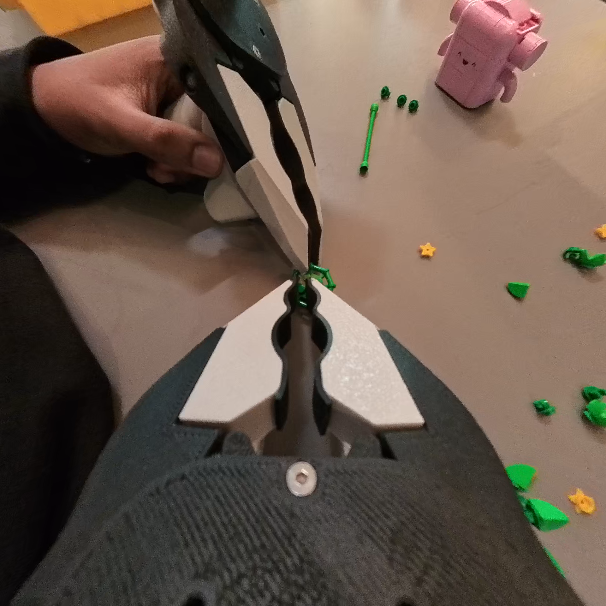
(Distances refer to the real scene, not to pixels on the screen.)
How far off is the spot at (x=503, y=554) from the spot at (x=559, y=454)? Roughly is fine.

around 5 inches

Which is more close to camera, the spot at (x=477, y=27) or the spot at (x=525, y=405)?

the spot at (x=525, y=405)

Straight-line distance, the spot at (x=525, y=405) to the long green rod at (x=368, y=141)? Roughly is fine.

around 8 inches

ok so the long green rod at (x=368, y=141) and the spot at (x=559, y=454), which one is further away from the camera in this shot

the long green rod at (x=368, y=141)

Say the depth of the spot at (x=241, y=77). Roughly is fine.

around 5 inches

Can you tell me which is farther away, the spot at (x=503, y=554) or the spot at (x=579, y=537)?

the spot at (x=579, y=537)

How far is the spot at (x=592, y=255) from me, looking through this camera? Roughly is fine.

around 6 inches

